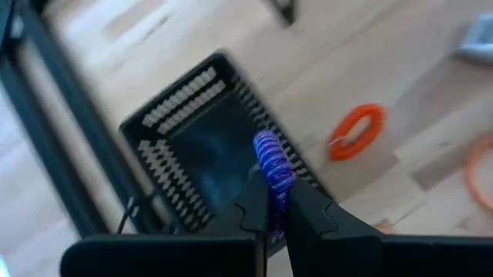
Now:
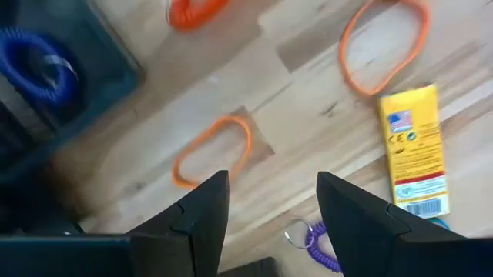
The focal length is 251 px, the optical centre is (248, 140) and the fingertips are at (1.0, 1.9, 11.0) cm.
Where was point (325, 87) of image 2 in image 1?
[456, 204]
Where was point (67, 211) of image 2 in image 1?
out of view
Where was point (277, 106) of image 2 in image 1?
[416, 218]
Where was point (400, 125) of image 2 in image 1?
out of view
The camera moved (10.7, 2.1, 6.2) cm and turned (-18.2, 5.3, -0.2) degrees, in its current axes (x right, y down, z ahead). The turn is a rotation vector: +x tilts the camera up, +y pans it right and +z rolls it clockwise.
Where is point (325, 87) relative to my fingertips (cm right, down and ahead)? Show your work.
Same point in image 1: (456, 204)
Lens distortion: small
With the camera's turn undone = (456, 204) rotated by (18.2, -5.3, 0.2) degrees = (414, 122)
Disparity in x = 414 - 325 = 89 px
Pixels from centre = 414 - 248 = 166 px
Depth = (focal length · move right - pixels from centre · move ahead) / disparity = (251 · 10.7 - 166 · 6.2) / 89 = (2685.7 - 1029.2) / 89 = 1656.5 / 89 = 18.6 cm
Right of the camera = (x - centre x) · depth / focal length = (325 - 248) · 18.6 / 251 = 5.7 cm
Down from the camera = (y - centre y) · depth / focal length = (87 - 140) · 18.6 / 251 = -3.9 cm
From the fingertips = (right, down, depth) - fingertips = (5.7, -3.9, 18.6) - (1.0, 1.9, 11.0) = (4.7, -5.8, 7.6) cm
Would the fingertips close on that exact spot? no
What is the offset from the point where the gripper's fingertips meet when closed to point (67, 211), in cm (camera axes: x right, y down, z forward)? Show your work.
Same point in image 1: out of view, so can't triangulate
Depth by eye ≈ 20.3 cm
Right of the camera ≈ -14.8 cm
Down from the camera ≈ 5.9 cm
From the fingertips = (right, down, depth) - fingertips = (-14.8, 5.9, 20.3) - (1.0, 1.9, 11.0) = (-15.8, 4.0, 9.3) cm
Would the fingertips close on that exact spot? no
